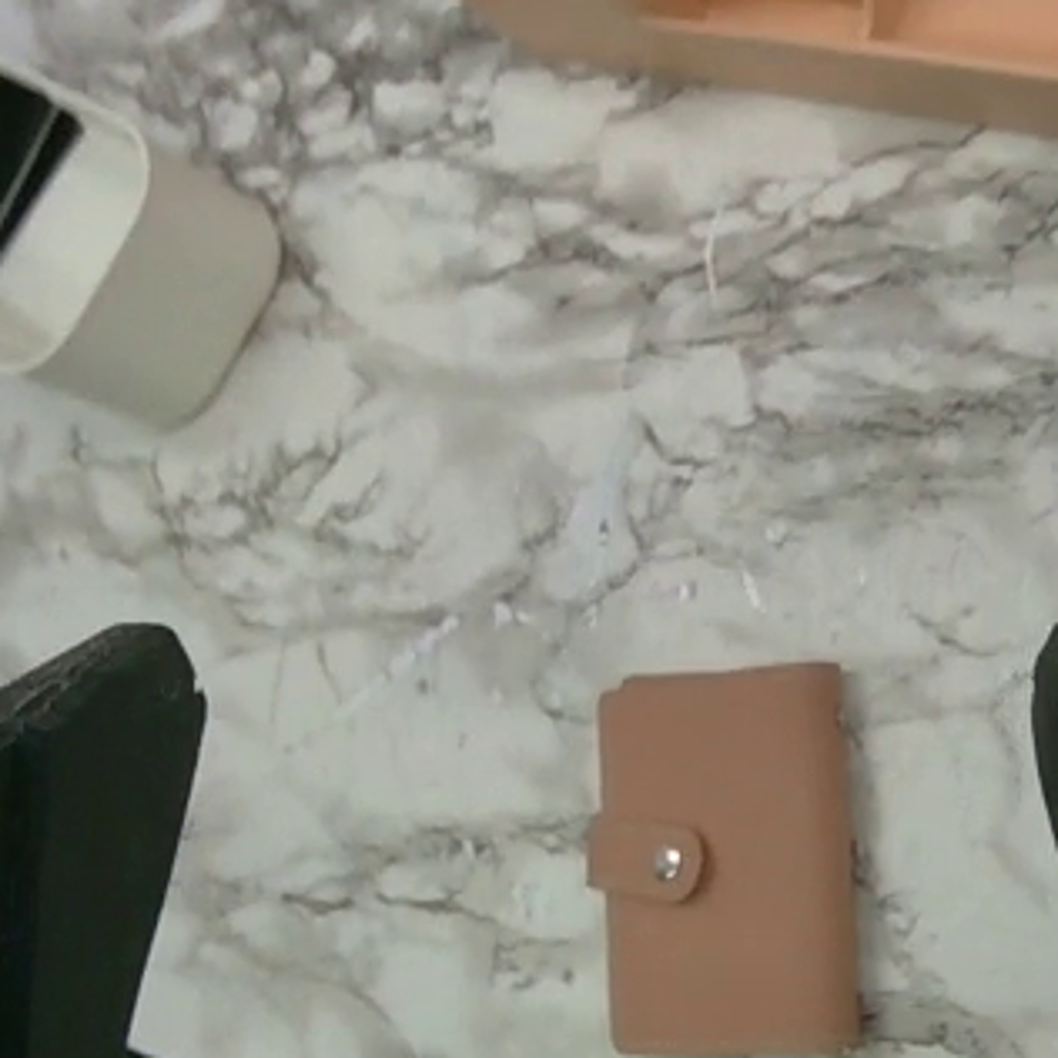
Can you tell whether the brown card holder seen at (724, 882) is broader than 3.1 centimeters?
Yes
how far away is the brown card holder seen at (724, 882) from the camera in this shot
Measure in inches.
Roughly 16.0 inches from the viewpoint.
